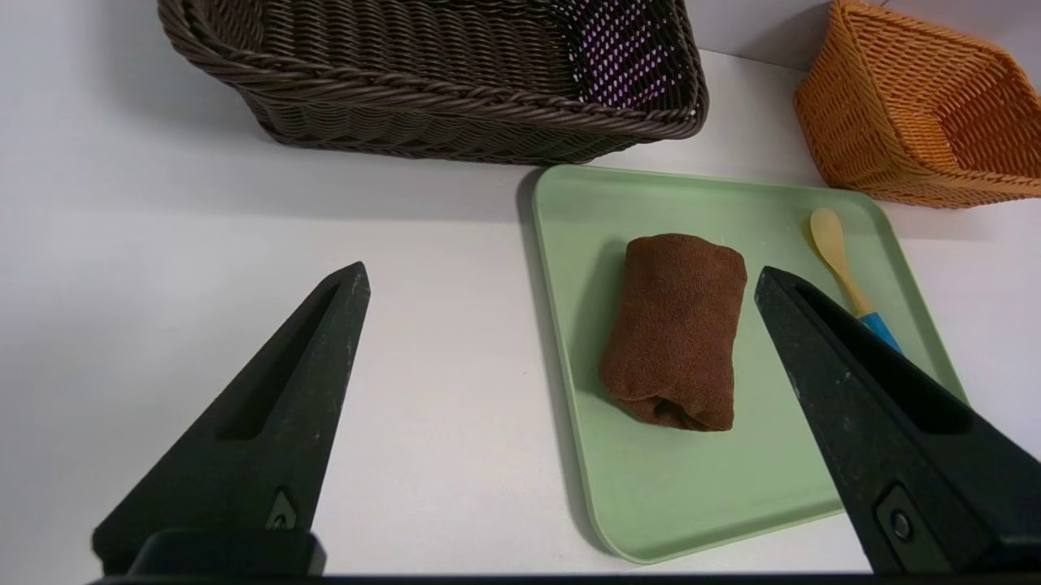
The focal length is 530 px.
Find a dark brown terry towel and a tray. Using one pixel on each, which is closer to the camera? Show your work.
Dark brown terry towel: at (667, 366), depth ≈ 29.8 cm
Tray: at (688, 490), depth ≈ 33.3 cm
Depths: 29.8 < 33.3
Answer: dark brown terry towel
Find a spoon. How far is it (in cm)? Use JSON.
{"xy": [825, 226], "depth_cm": 47.3}
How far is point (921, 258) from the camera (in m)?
0.530
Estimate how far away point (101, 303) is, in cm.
25.8
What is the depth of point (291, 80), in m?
0.232
